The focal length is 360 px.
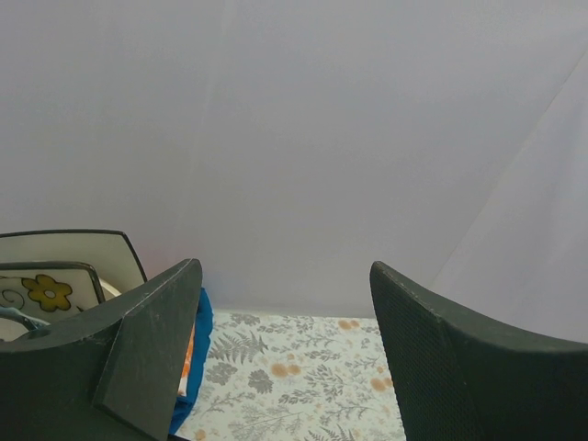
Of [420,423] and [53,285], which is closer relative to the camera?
[420,423]

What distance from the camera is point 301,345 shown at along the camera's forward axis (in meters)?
0.938

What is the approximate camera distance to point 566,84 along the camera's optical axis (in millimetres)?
866

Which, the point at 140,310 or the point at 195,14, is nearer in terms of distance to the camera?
the point at 140,310

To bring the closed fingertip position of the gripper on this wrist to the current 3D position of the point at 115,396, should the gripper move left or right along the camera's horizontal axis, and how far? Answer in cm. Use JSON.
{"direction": "left", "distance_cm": 3.6}

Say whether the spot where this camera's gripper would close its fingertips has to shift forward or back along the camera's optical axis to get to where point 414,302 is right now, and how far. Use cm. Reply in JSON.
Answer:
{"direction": "back", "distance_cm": 5.3}

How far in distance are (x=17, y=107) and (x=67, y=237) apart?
409 mm

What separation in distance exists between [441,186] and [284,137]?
45.9cm

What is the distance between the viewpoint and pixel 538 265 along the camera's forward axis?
870mm

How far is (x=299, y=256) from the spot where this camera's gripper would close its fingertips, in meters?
0.804

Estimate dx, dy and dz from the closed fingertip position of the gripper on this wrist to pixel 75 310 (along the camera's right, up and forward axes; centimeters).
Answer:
(-20.4, -6.7, 19.8)

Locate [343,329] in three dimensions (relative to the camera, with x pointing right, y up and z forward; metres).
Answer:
(0.164, -0.307, 1.048)

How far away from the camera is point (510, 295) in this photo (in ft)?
3.034

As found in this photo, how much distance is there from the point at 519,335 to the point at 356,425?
83.4 centimetres

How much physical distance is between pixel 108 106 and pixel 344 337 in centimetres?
81.4

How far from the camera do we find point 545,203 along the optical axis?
87.5cm

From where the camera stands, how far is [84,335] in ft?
0.230

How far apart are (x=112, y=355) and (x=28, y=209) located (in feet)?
2.613

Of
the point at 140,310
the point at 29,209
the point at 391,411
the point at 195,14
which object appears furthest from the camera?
the point at 391,411

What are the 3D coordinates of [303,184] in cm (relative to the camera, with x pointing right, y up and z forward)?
(3.9, 9.2, 83.9)

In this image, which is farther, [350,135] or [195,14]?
[350,135]

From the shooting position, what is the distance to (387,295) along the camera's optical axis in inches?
4.82

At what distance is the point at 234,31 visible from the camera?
2.093ft

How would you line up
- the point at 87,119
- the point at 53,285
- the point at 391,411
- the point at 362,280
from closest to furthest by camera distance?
the point at 53,285 < the point at 87,119 < the point at 391,411 < the point at 362,280

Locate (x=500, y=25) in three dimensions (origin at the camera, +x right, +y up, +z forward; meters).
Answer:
(0.453, 0.421, 0.754)

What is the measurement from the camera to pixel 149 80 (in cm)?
64.6

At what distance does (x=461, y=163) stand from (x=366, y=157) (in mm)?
277
